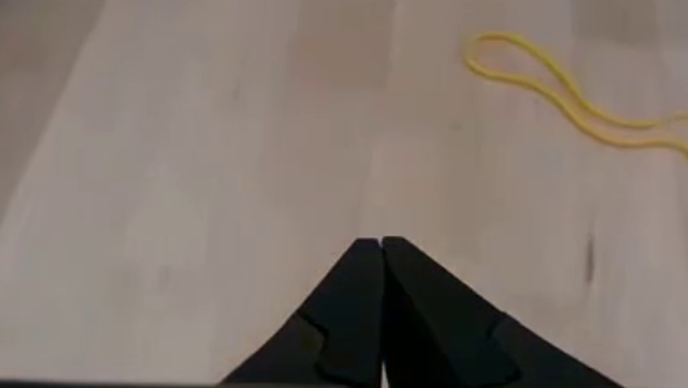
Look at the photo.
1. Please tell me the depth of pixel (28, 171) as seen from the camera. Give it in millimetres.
237
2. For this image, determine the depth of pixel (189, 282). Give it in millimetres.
228
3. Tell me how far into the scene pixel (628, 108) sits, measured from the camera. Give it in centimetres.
29.7
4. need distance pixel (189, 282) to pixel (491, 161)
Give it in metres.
0.142
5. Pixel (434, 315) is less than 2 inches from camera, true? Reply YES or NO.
NO.
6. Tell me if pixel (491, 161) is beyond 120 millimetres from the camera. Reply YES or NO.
YES.
